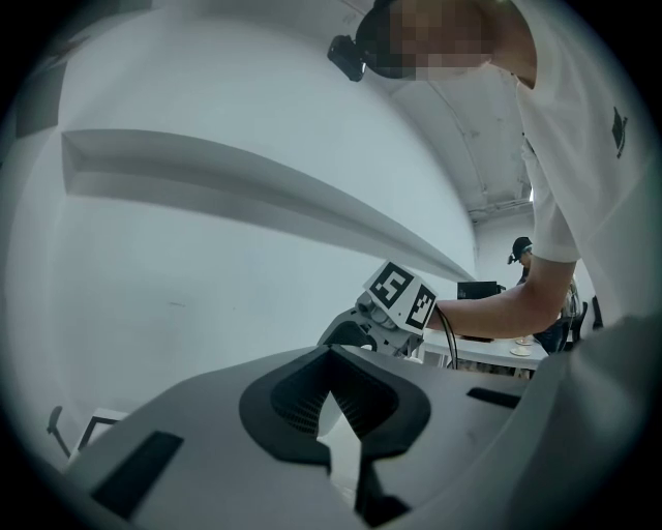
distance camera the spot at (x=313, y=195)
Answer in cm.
57.5 cm or so.
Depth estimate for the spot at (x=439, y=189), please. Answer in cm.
The spot at (x=439, y=189) sits about 141.3 cm away.
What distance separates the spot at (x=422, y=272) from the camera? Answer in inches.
It's roughly 48.5 in from the lens.
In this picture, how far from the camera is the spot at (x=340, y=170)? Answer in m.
The camera is 0.551 m from the spot at (x=340, y=170).
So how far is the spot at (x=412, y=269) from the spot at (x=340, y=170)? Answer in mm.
Roughly 914 mm.
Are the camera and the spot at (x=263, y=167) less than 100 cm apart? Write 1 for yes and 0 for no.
1
